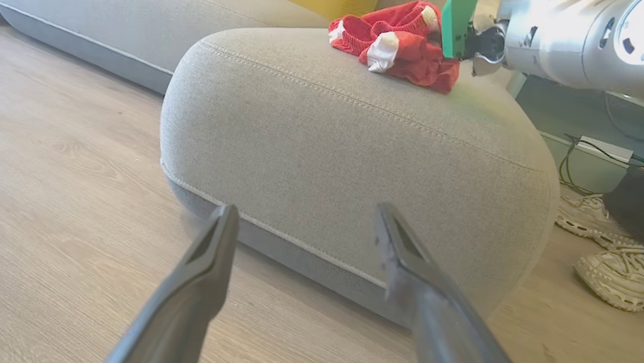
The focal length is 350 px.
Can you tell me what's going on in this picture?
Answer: A gripper's two dark fingers point toward a rounded grey upholstered piece of furniture with a crumpled red and white cloth on top, while another robot arm reaches in from the upper right and someone's light shoes show at the right edge.
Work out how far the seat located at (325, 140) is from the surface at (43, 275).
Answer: Estimated: 43.8 centimetres.
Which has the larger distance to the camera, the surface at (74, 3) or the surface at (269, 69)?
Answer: The surface at (74, 3) lies farther out.
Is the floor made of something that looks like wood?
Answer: Yes, the floor has a light wood look.
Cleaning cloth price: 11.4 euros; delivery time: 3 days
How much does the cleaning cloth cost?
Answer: 11.4 euros
